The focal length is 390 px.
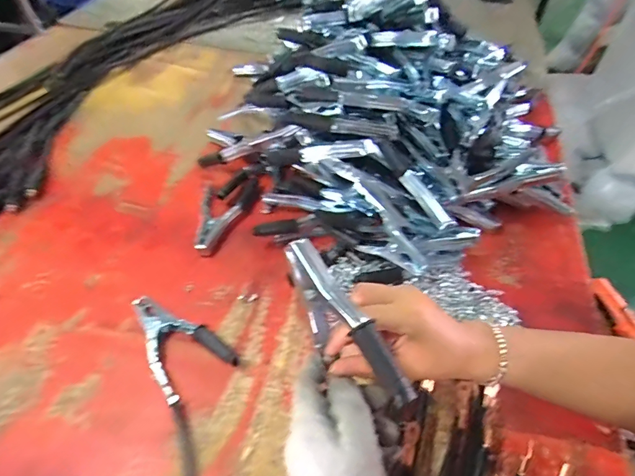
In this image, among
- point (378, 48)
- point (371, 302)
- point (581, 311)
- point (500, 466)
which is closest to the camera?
point (371, 302)

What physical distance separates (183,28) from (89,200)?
63.1cm

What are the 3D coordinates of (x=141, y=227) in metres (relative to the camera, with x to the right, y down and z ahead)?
(-0.257, -0.016, 0.573)

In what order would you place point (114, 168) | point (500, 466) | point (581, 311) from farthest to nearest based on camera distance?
point (114, 168) > point (581, 311) > point (500, 466)

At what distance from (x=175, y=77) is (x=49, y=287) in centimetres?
54.0

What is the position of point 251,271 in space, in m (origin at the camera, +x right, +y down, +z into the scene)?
(-0.089, 0.045, 0.525)

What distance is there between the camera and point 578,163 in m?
1.594

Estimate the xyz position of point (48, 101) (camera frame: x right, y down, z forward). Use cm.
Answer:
(-53.8, -27.4, 78.5)

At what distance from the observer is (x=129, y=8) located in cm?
113.7

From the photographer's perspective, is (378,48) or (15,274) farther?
(378,48)

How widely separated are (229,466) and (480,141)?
0.534 meters

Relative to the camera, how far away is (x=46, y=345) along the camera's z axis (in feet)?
1.508

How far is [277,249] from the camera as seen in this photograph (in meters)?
0.539

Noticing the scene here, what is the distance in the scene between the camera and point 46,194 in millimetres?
611

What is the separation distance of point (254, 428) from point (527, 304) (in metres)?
0.356

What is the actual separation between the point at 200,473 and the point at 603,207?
6.359 ft

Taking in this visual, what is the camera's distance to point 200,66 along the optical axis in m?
0.916

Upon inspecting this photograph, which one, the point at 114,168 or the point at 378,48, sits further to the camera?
the point at 114,168

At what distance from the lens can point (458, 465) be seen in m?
0.374

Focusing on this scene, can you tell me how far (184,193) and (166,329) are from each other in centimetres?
24.8

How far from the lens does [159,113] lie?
75.6cm

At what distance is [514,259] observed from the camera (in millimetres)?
519

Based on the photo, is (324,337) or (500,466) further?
(500,466)
